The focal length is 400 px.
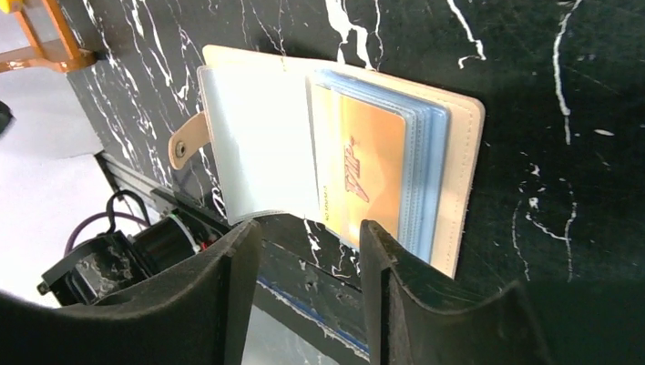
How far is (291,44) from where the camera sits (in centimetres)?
19.7

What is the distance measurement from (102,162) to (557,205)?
0.728 meters

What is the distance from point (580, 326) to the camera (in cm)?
3.2

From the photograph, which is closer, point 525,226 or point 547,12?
point 547,12

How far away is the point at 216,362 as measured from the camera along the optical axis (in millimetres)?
86

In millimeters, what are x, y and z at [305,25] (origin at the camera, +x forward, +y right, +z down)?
(184, -8, -73)

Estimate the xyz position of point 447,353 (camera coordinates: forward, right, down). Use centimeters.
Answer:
(5.1, 1.6, 2.2)

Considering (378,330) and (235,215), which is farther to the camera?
(235,215)

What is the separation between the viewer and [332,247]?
0.876ft

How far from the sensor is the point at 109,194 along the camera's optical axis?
0.715 m

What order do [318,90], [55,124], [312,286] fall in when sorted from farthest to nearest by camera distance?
1. [55,124]
2. [312,286]
3. [318,90]

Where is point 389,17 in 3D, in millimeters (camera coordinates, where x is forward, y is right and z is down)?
(150, 26, -63)

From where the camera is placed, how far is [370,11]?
155mm

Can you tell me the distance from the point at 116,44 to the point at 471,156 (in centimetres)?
35.6

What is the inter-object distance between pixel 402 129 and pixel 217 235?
31.0 centimetres

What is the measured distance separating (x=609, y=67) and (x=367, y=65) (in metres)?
0.089

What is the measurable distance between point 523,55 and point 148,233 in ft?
1.385

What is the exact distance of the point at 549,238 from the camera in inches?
5.78

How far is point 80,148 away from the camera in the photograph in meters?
0.664

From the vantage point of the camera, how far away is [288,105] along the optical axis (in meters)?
0.206

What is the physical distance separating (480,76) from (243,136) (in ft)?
0.466

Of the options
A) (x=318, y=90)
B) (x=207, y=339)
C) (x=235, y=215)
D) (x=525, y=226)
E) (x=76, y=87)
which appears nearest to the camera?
(x=207, y=339)

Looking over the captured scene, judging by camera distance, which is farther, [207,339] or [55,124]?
[55,124]
